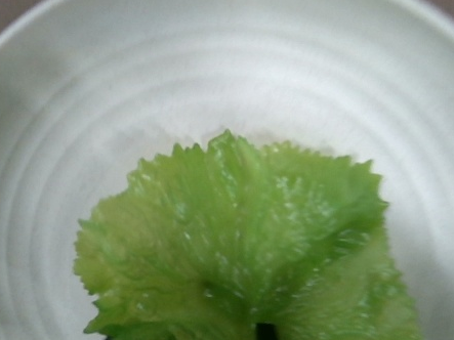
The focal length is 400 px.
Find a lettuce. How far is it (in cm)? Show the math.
Location: (245, 265)
Edges: (85, 328), (388, 248)
Apparent size = √((388 − 85)² + (328 − 248)²) = 313 px
Actual size ≈ 10.4 cm
Depth = focal length × actual size ÷ apparent size = 400 × 10.4 ÷ 313 = 13.3 cm
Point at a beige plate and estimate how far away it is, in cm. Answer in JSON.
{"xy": [41, 141], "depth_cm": 13.8}
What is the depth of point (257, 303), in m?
0.133
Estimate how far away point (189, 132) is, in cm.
14.4
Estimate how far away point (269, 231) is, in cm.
13.1
